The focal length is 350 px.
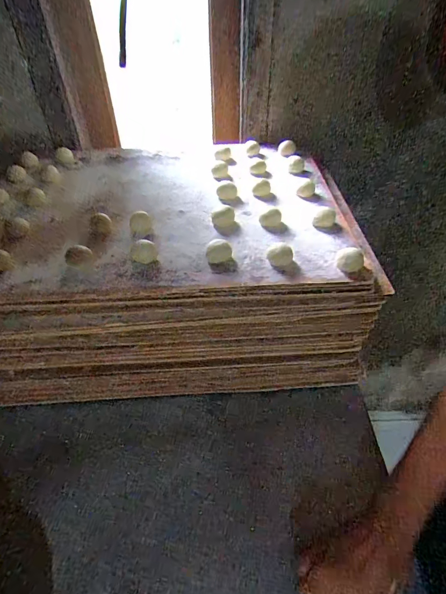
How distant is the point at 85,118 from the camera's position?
728 mm

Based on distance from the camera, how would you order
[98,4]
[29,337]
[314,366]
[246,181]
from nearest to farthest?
[29,337], [314,366], [246,181], [98,4]

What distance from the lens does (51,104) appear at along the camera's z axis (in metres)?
0.688

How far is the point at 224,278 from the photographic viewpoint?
0.432 m

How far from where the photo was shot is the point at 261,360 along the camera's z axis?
521 millimetres

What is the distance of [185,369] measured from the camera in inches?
20.75

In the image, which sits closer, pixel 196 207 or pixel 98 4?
pixel 196 207

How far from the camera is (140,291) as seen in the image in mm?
426

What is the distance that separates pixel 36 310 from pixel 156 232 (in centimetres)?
18.7

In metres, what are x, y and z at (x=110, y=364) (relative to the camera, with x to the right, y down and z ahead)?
(-0.164, 0.098, 0.514)

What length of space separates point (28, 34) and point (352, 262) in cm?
67.6

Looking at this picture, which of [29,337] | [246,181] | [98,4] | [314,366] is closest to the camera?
[29,337]

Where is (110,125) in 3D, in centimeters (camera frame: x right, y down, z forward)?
(-24.4, -37.4, 76.9)

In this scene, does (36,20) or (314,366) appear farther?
(36,20)

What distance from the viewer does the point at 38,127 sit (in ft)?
2.290

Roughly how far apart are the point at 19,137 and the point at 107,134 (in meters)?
0.172

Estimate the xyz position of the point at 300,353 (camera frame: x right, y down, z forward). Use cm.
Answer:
(11.2, 8.3, 51.5)

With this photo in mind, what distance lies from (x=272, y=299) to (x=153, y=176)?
1.178ft

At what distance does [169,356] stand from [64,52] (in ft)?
1.933

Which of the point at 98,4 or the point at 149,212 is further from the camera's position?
the point at 98,4

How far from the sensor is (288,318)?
0.467 metres

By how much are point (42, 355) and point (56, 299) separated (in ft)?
0.377

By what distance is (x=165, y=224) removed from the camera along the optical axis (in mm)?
523
